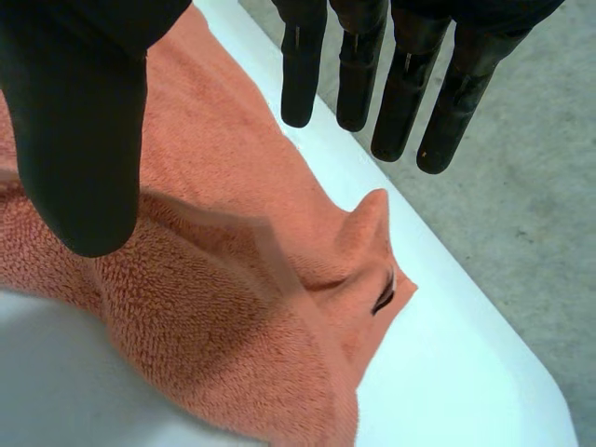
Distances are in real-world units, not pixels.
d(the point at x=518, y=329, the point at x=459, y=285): 15.4 centimetres.
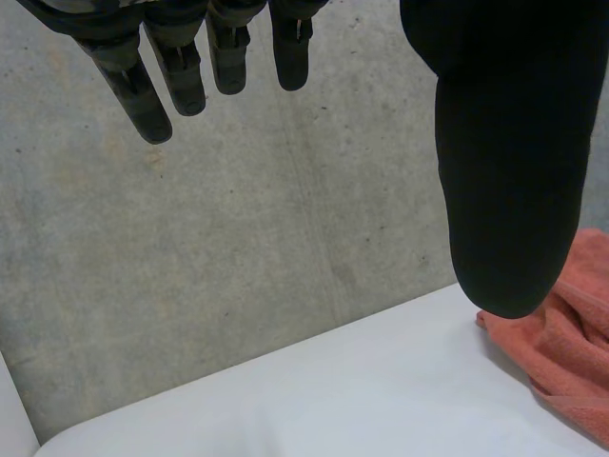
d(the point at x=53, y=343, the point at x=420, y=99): 82.1 centimetres.
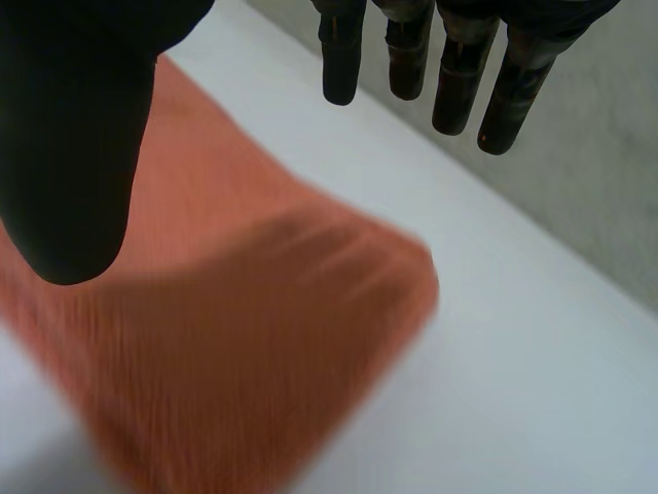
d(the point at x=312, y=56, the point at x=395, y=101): 17.3 centimetres.
